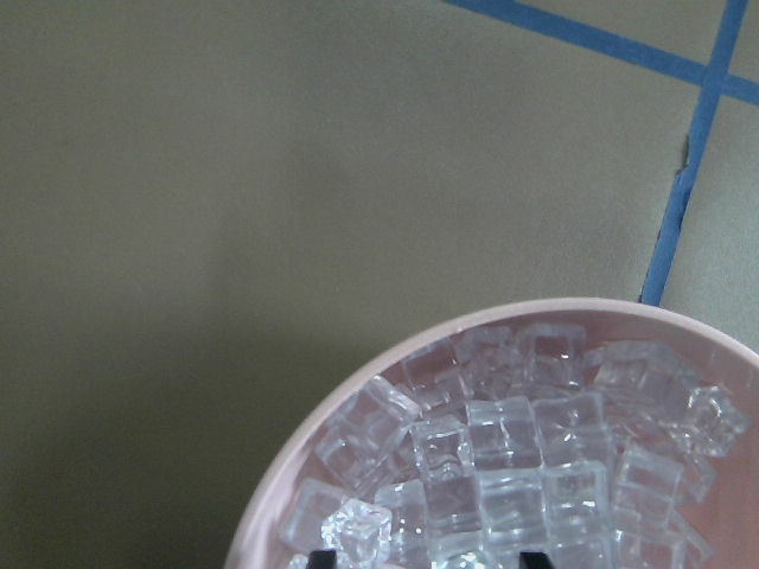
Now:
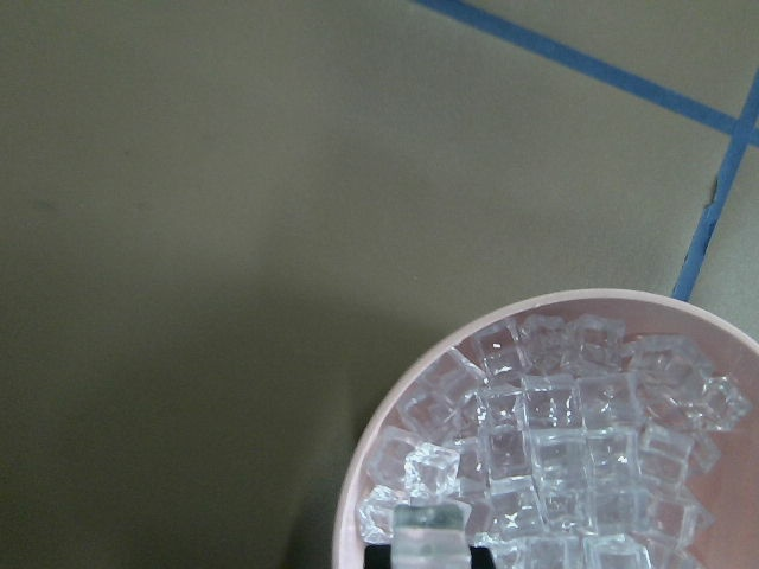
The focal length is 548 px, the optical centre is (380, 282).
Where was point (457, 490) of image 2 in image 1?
[397, 548]
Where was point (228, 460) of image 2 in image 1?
[132, 526]
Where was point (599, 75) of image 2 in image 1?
[538, 25]
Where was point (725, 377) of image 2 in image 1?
[714, 387]
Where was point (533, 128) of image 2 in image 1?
[464, 96]
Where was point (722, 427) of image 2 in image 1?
[716, 451]
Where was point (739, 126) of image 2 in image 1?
[709, 73]
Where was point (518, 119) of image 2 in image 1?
[445, 86]
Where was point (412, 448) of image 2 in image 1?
[337, 504]
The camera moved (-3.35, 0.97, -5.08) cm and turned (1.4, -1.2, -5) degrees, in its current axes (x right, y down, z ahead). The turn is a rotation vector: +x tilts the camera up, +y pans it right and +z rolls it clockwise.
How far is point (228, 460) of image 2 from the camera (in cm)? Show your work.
Same point in image 1: (132, 526)
Lens distortion: small
Corrected for the turn = (132, 526) rotated by (-1.4, 1.2, 5) degrees = (122, 518)
Parallax in x = 122 − 228 = -106 px
Pixels from centre = 122 − 380 = -258 px
Depth = (focal length × move right − pixels from centre × move ahead) / parallax = (548 × (-3.35) − (-258) × (-5.08)) / (-106) = (-1835.8 − 1310.64) / (-106) = -3146.44 / (-106) = 29.7 cm
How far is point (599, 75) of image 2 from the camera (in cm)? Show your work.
Same point in image 1: (538, 25)
Lens distortion: small
Corrected for the turn = (538, 25) rotated by (-1.4, 1.2, 5) degrees = (570, 55)
Parallax in x = 570 − 599 = -29 px
Pixels from centre = 570 − 380 = 190 px
Depth = (focal length × move right − pixels from centre × move ahead) / parallax = (548 × (-3.35) − 190 × (-5.08)) / (-29) = (-1835.8 − (-965.2)) / (-29) = -870.6 / (-29) = 30.0 cm
